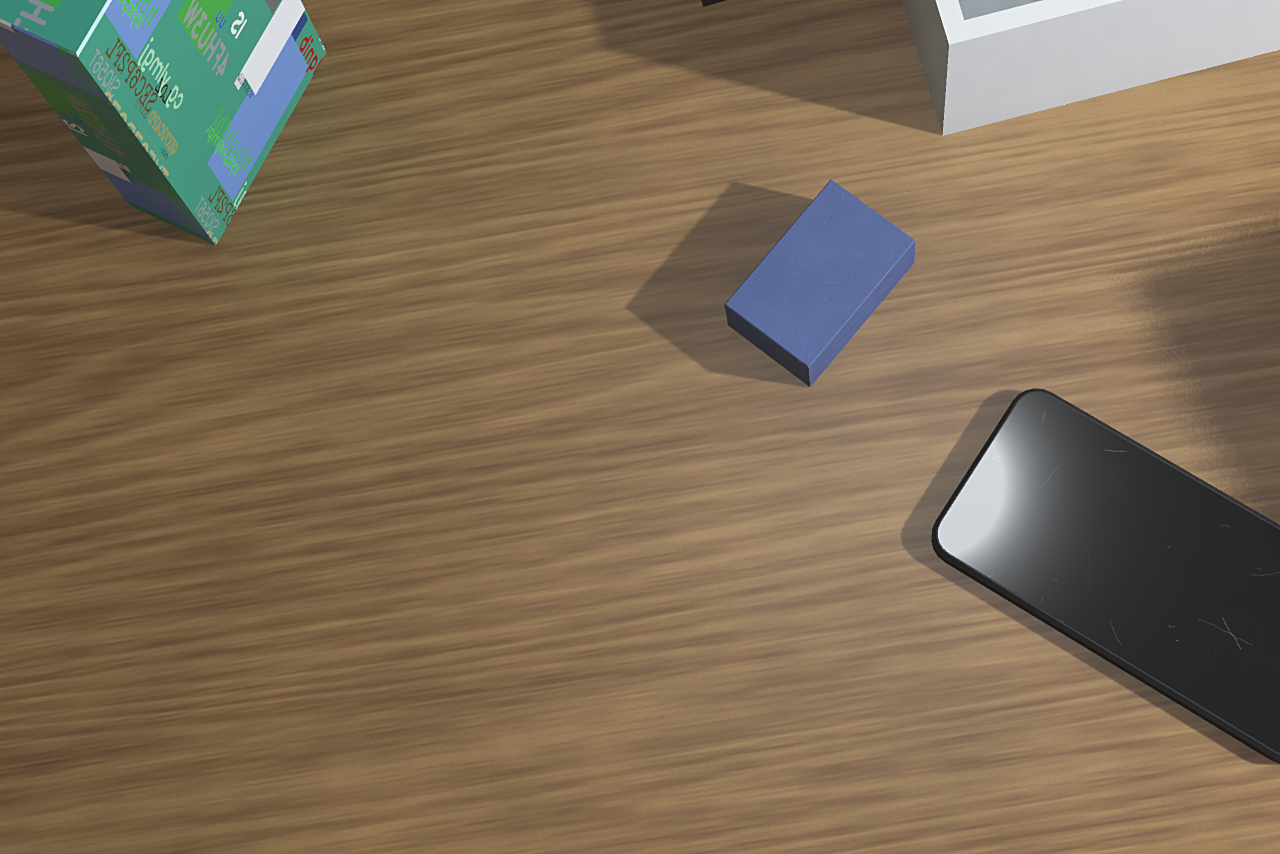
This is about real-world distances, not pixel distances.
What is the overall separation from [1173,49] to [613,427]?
234mm

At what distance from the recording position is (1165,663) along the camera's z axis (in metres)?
0.792

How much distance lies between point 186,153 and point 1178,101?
1.142ft

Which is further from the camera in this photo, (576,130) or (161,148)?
(576,130)

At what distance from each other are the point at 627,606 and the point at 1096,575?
0.518 feet

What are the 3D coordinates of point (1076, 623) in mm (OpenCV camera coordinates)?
(145, 65, 798)

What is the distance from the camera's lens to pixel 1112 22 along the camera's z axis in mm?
803

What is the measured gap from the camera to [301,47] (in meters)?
0.869

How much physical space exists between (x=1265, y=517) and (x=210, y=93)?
1.254 feet

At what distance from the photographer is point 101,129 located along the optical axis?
79.2cm

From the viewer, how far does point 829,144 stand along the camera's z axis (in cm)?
86.4

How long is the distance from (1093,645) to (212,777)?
11.80 inches

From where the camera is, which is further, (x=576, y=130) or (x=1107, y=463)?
(x=576, y=130)

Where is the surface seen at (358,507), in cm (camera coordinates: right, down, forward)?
(-9.8, 2.8, 84.1)

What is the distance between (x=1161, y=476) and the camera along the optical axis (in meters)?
0.810

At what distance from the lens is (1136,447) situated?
0.813 meters

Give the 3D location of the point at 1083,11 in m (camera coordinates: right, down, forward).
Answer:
(0.145, -0.136, 0.789)

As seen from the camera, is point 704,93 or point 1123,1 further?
point 704,93

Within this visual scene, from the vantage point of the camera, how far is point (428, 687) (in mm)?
821

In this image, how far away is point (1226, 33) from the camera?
2.734 ft

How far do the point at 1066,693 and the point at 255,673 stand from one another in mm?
275
